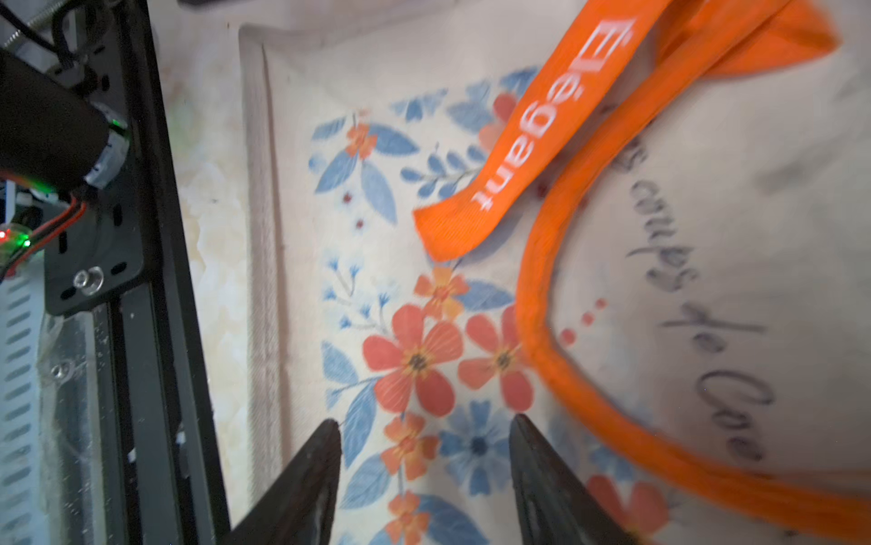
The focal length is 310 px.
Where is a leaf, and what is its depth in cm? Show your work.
Position in the image: (376, 190)
Edges: (363, 162), (392, 223)
Span in pixels = √((392 − 363)² + (223 − 162)²) = 68 px
True span ≈ 4.0 cm
Distance = focal length × true span ÷ span in pixels = 310 × 4.0 ÷ 68 = 18.2 cm
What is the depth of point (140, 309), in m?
0.18
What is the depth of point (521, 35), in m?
0.17
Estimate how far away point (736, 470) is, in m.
0.11
